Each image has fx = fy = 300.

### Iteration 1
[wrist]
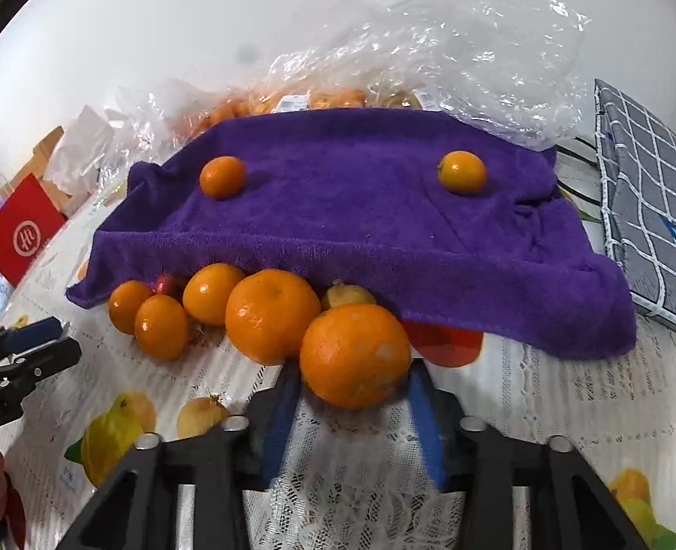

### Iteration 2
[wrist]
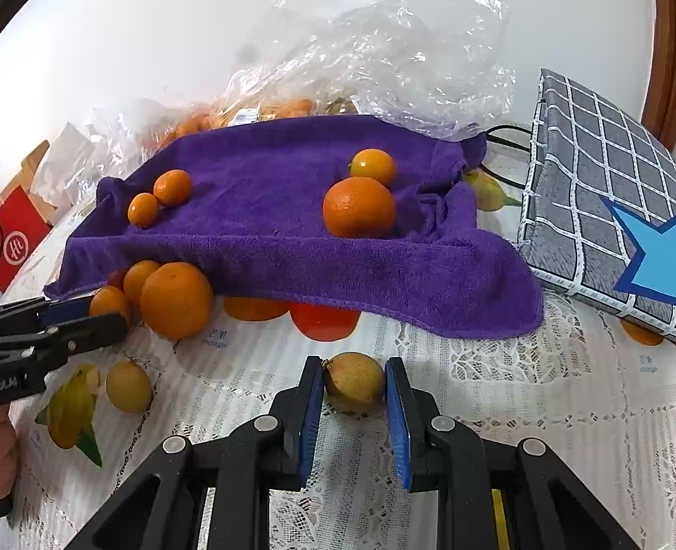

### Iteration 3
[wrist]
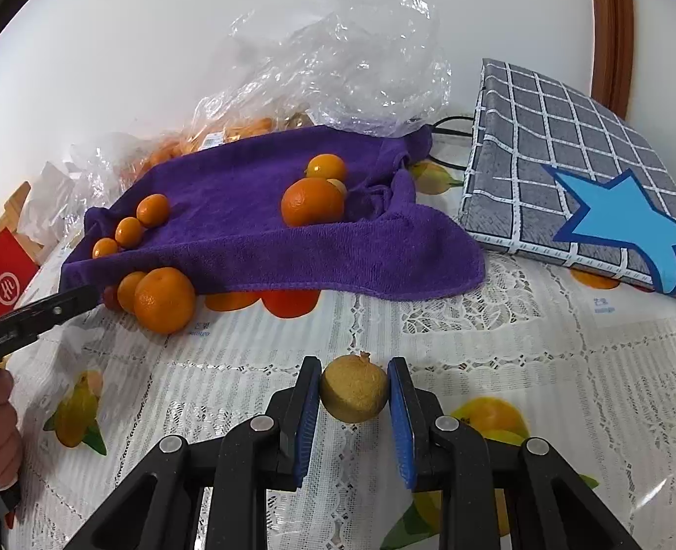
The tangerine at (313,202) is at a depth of 0.189 metres.
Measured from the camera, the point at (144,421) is 0.132 metres away.
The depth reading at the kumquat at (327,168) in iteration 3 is 0.242 metres.
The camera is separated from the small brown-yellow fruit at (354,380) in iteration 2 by 0.105 metres.
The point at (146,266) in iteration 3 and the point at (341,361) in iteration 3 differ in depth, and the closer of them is the point at (341,361) in iteration 3.
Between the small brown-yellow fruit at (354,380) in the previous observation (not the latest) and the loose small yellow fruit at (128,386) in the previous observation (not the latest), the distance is 0.111 metres.
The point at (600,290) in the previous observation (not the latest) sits 0.120 metres from the camera.
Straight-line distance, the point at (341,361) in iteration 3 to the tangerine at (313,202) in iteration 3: 0.112 metres.
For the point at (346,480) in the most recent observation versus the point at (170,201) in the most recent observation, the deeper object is the point at (170,201) in the most recent observation.
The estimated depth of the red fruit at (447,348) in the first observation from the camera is 0.131 metres.
